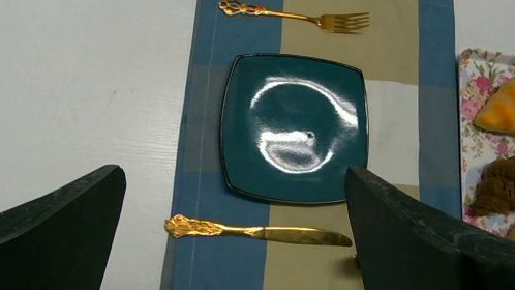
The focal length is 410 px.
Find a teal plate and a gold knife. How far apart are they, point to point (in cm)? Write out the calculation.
Teal plate: pixel (293, 116), depth ≈ 49.6 cm
Gold knife: pixel (180, 227), depth ≈ 47.0 cm
Offset across the image ≈ 18.5 cm
Depth offset = 49.6 − 47.0 = 2.6 cm
Distance = √(offset across the image² + depth offset²) = √(18.5² + 2.6²) = 18.7 cm
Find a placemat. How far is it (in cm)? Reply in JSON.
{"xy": [226, 282], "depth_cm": 46.5}
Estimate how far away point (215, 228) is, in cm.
47.5
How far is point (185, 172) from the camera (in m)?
0.485
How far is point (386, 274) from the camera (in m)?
0.106
